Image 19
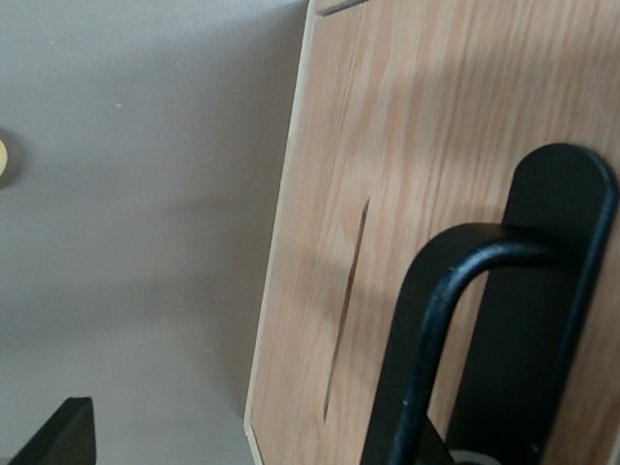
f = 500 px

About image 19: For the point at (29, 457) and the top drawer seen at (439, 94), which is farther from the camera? top drawer seen at (439, 94)
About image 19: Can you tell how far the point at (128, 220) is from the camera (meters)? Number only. 0.342
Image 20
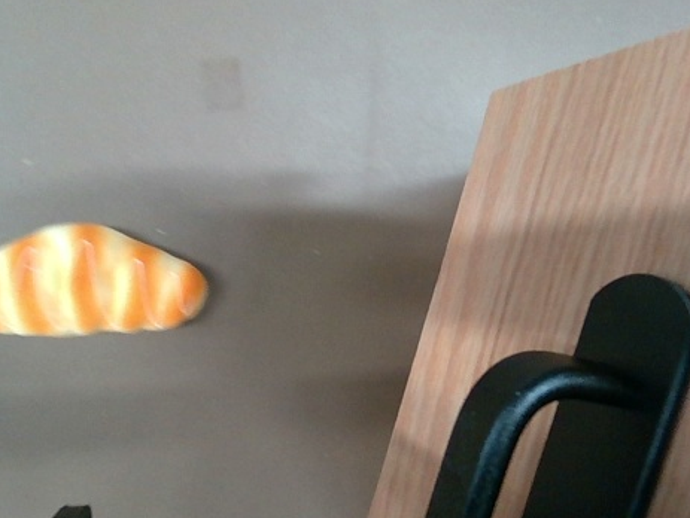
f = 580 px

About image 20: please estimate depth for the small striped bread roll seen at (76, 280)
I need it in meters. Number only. 0.294
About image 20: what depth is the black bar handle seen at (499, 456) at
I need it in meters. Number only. 0.117
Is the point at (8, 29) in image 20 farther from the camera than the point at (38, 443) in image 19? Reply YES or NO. YES
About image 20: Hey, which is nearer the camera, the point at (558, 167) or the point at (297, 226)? point at (558, 167)
